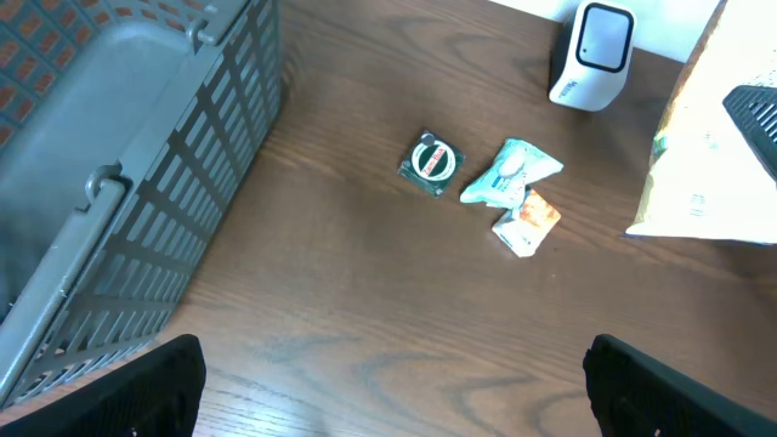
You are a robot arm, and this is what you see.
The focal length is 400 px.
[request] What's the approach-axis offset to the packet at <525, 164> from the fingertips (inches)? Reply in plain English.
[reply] Close to 15.9 in.
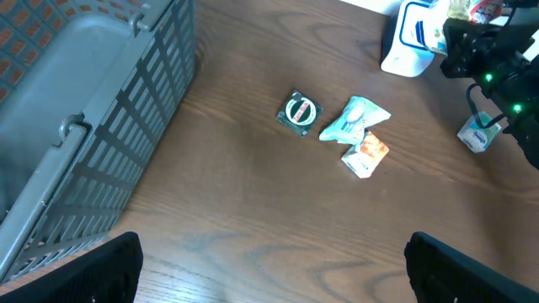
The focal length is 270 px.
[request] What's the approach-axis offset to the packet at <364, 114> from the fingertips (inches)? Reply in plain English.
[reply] Close to 15.9 in.
